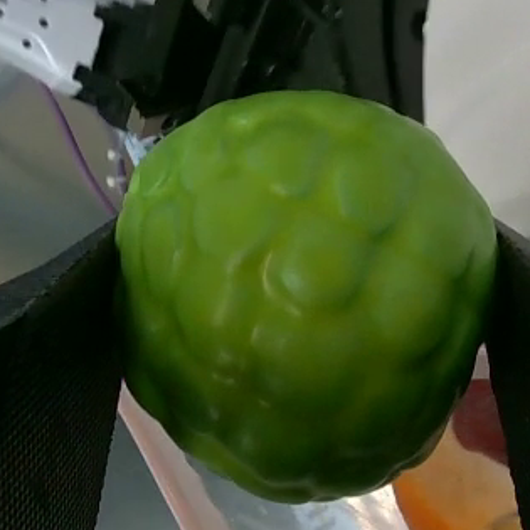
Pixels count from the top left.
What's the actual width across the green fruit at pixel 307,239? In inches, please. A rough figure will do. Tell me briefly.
It measures about 3 inches.
